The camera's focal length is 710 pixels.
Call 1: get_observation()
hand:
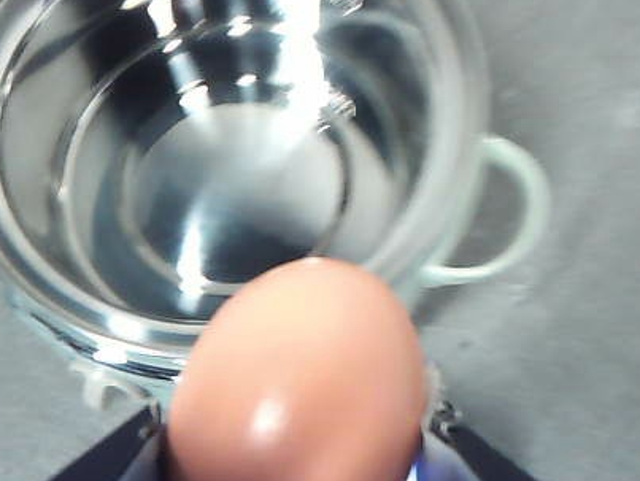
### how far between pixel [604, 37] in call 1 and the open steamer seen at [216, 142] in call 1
It's about 0.266 metres.

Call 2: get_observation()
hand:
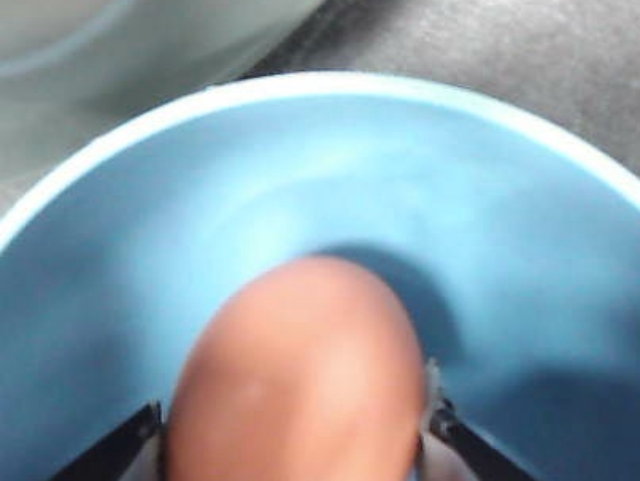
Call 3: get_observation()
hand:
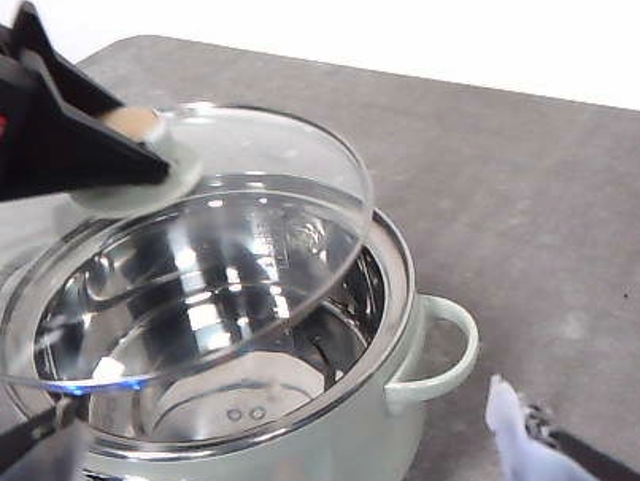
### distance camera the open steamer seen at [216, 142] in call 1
The depth is 0.450 metres.

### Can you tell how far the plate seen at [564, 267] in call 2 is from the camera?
Estimated at 0.115 metres.

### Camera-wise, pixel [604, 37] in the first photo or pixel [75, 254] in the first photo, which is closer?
Pixel [75, 254] in the first photo is closer to the camera.

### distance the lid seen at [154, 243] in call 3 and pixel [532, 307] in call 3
Approximately 0.294 metres.

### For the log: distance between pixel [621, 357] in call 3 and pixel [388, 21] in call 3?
About 0.518 metres.

